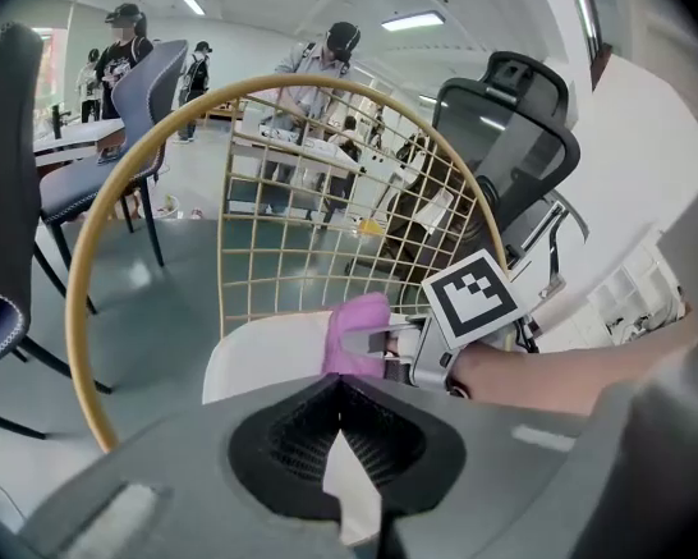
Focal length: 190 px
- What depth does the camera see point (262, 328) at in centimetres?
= 21.4
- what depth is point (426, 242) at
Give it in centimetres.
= 68.2
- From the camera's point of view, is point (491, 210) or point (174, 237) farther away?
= point (174, 237)
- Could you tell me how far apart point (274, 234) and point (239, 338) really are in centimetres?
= 104.5
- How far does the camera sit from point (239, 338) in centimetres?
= 18.6
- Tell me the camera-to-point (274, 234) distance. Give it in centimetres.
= 111.4
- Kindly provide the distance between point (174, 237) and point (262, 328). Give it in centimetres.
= 93.0
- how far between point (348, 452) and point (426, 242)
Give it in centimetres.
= 66.9
